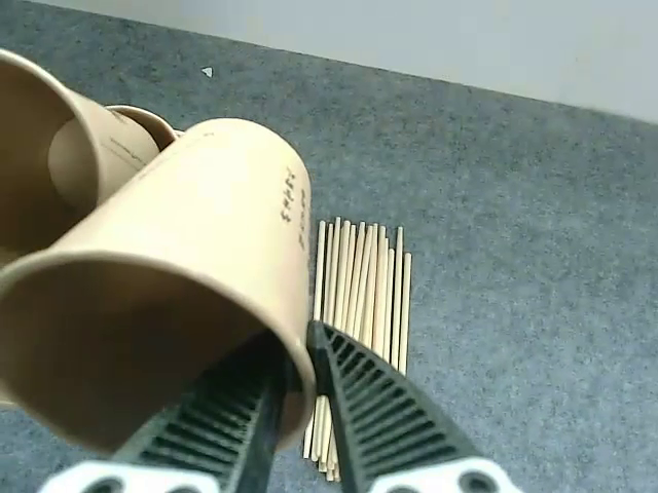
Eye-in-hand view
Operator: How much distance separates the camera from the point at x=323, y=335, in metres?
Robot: 0.119 metres
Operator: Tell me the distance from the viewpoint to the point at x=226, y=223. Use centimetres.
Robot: 10.9 centimetres
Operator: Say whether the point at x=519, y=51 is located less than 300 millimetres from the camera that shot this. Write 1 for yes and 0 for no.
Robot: 0
